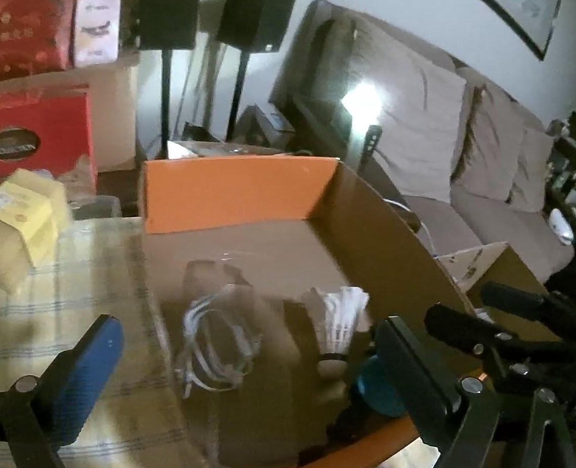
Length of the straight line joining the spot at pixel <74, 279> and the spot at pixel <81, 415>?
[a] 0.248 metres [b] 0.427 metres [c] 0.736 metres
[a] 0.248 metres
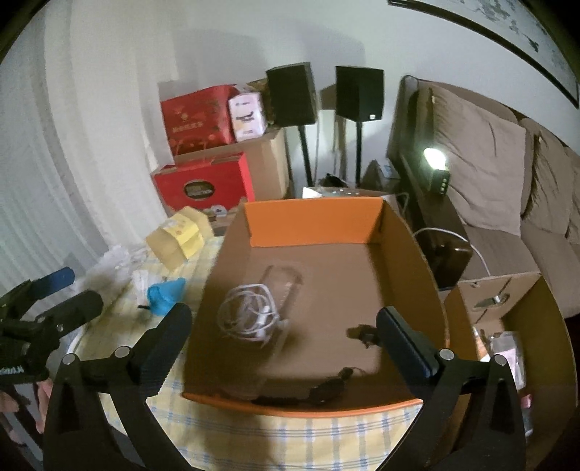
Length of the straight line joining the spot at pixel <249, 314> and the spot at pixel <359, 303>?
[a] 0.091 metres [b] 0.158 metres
[b] 0.158 metres
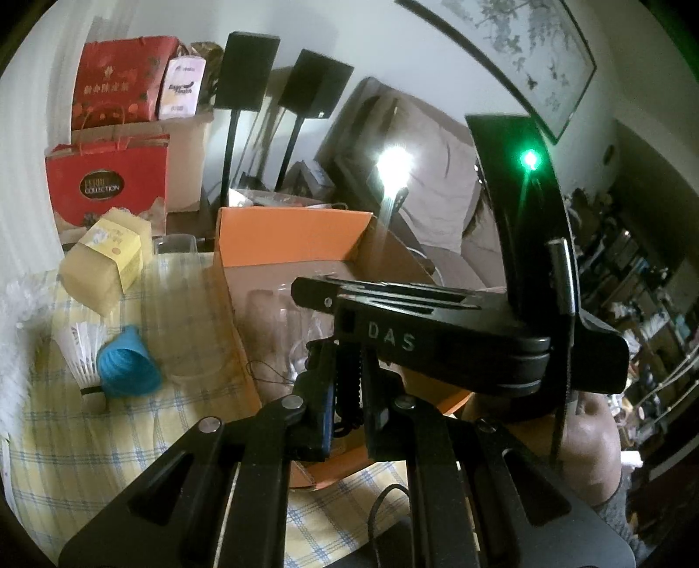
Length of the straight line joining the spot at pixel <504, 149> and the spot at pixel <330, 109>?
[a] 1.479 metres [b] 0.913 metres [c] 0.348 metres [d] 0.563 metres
[b] 0.913 metres
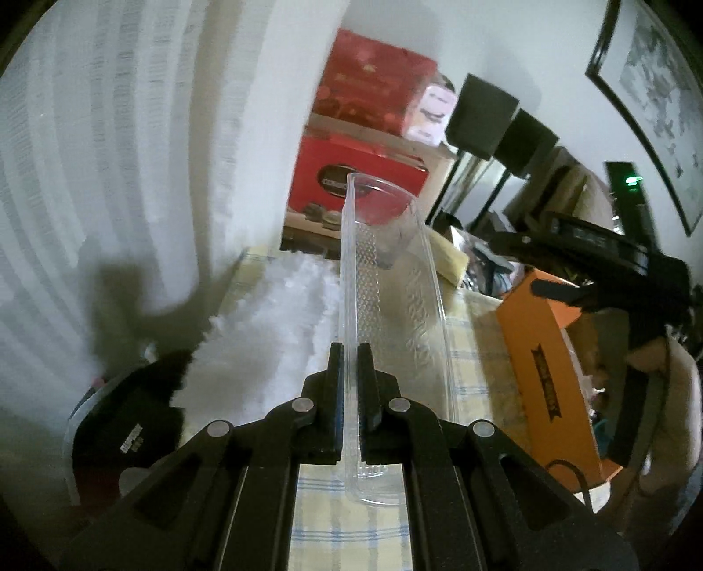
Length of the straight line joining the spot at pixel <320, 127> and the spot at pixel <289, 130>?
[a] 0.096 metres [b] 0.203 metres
[b] 0.203 metres
